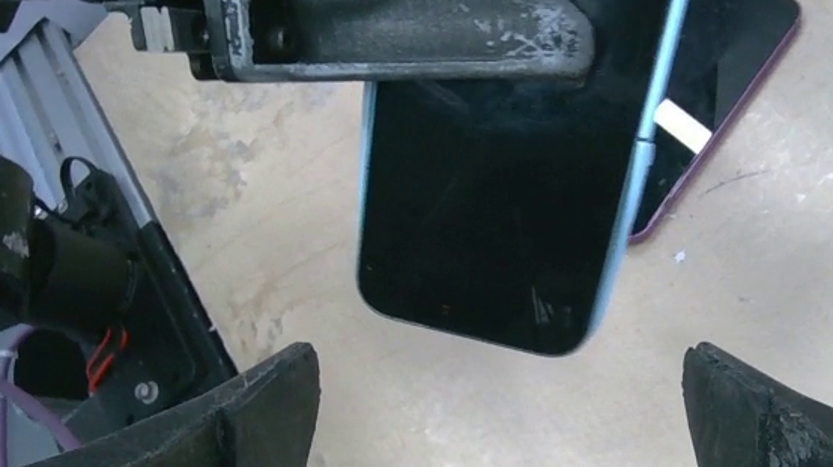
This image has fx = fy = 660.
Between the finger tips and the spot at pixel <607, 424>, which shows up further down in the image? the spot at pixel <607, 424>
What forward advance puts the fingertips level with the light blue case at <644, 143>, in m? 0.05 meters
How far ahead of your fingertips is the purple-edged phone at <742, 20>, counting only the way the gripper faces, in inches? 9 inches
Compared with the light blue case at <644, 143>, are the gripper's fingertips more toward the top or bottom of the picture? bottom
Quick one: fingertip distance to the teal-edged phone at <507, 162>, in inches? 2 inches
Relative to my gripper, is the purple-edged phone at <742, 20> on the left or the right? right
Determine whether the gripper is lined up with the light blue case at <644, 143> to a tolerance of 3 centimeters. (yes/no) no
